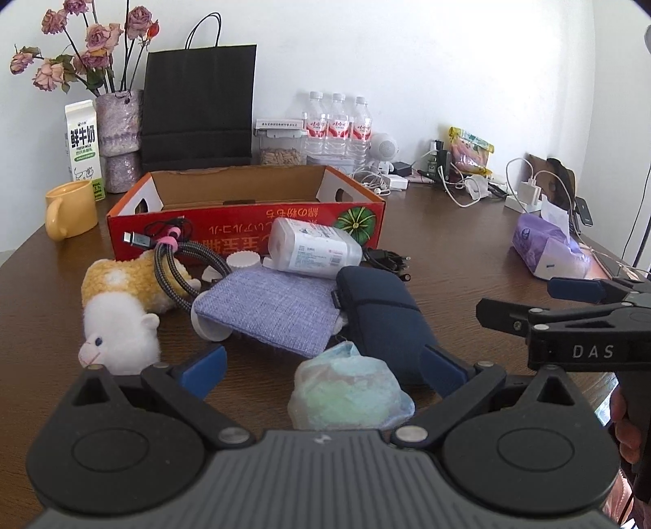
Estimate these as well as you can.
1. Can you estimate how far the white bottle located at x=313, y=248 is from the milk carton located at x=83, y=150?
Measured point to point, the milk carton and the white bottle are 57.3 cm apart.
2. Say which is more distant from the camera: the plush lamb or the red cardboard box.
Of the plush lamb and the red cardboard box, the one sitting further away is the red cardboard box.
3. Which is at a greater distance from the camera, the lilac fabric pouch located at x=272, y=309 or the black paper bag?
Of the pair the lilac fabric pouch located at x=272, y=309 and the black paper bag, the one farther out is the black paper bag.
